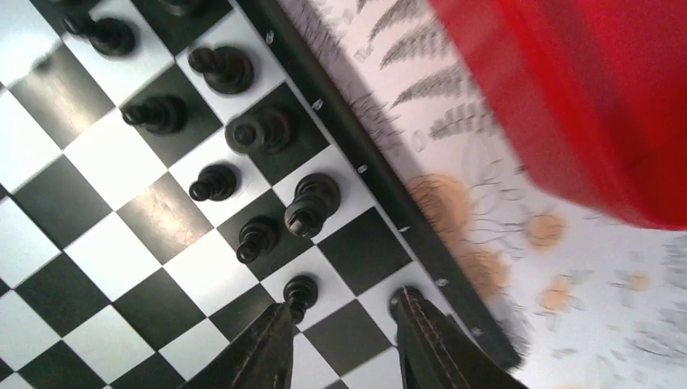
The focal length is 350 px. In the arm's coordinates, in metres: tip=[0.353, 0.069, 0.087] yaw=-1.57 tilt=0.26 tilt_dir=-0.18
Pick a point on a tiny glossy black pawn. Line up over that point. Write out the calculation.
Tiny glossy black pawn: at (301, 287)
Spot straight below the gripper: (347, 248)
Offset right in the image: about -0.021 m
Offset up in the image: about -0.016 m
Image right, in the arm's axes = (cos(yaw), sin(yaw)) = (cos(-1.57), sin(-1.57)) = (0.001, -1.000)
Image up, in the arm's axes = (-sin(yaw), cos(yaw)) = (1.000, 0.001)
Move = offset right * image right + offset up * image up = -0.021 * (0.001, -1.000) + (-0.016) * (1.000, 0.001) = (-0.016, 0.021) m
Goal = tip + move = (0.353, 0.069) + (-0.016, 0.021) = (0.337, 0.090) m
Length of the move = sqrt((-0.016)^2 + 0.021^2) = 0.026 m
Lined up before moving (within 0.02 m)? 0.026 >= 0.02, so no
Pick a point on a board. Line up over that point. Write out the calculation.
Board: at (132, 297)
Spot straight below the gripper: (347, 248)
Offset right in the image: about -0.101 m
Offset up in the image: about -0.023 m
Image right, in the arm's axes = (cos(yaw), sin(yaw)) = (cos(-1.57), sin(-1.57)) = (0.001, -1.000)
Image up, in the arm's axes = (-sin(yaw), cos(yaw)) = (1.000, 0.001)
Move = offset right * image right + offset up * image up = -0.101 * (0.001, -1.000) + (-0.023) * (1.000, 0.001) = (-0.023, 0.101) m
Goal = tip + move = (0.353, 0.069) + (-0.023, 0.101) = (0.330, 0.170) m
Length of the move = sqrt((-0.023)^2 + 0.101^2) = 0.104 m
Lined up before moving (within 0.02 m)? 0.104 >= 0.02, so no
